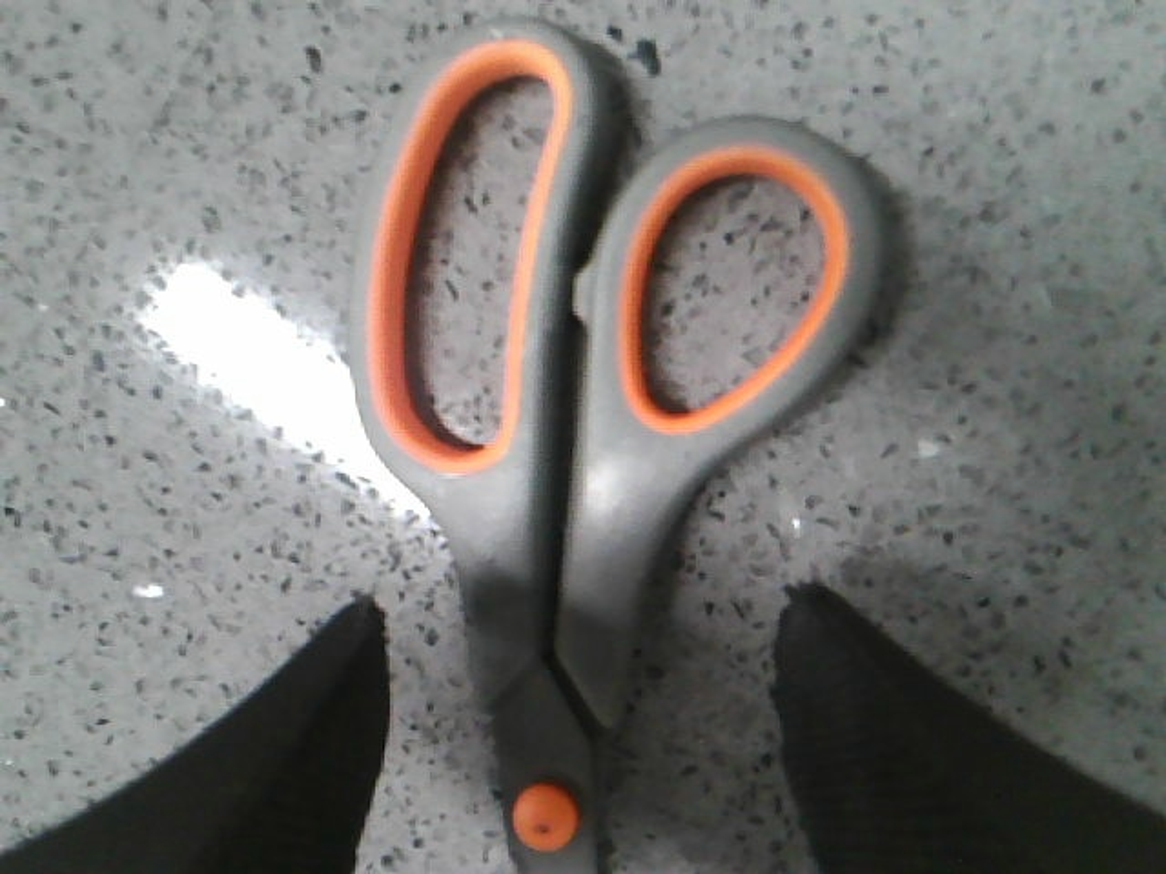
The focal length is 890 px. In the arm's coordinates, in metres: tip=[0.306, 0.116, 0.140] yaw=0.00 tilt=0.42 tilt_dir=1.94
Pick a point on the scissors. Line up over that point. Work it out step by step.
Scissors: at (556, 510)
Going straight down, the gripper lands at: (613, 630)
Offset right in the picture ~ -0.008 m
Offset up in the picture ~ 0.018 m
Picture right, in the arm's axes = (cos(yaw), sin(yaw)) = (cos(0.00), sin(0.00)) = (1.000, 0.000)
Picture up, in the arm's axes = (-sin(yaw), cos(yaw)) = (0.000, 1.000)
Move = offset right * picture right + offset up * picture up = -0.008 * (1.000, 0.000) + 0.018 * (0.000, 1.000) = (-0.008, 0.018) m
Goal = tip + move = (0.306, 0.116) + (-0.008, 0.018) = (0.298, 0.134) m
Distance to move = sqrt((-0.008)**2 + 0.018**2) = 0.01970 m
Lined up to begin with (within 0.02 m)? 0.01970 < 0.02, so yes
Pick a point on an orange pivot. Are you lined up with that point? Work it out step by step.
Orange pivot: at (543, 814)
Going straight down, the gripper lands at: (613, 630)
Offset right in the picture ~ -0.012 m
Offset up in the picture ~ -0.029 m
Picture right, in the arm's axes = (cos(yaw), sin(yaw)) = (cos(0.00), sin(0.00)) = (1.000, 0.000)
Picture up, in the arm's axes = (-sin(yaw), cos(yaw)) = (0.000, 1.000)
Move = offset right * picture right + offset up * picture up = -0.012 * (1.000, 0.000) + (-0.029) * (0.000, 1.000) = (-0.012, -0.029) m
Goal = tip + move = (0.306, 0.116) + (-0.012, -0.029) = (0.294, 0.087) m
Distance to move = sqrt((-0.012)**2 + (-0.029)**2) = 0.031 m
Lined up (within 0.02 m)? 0.031 >= 0.02, so no
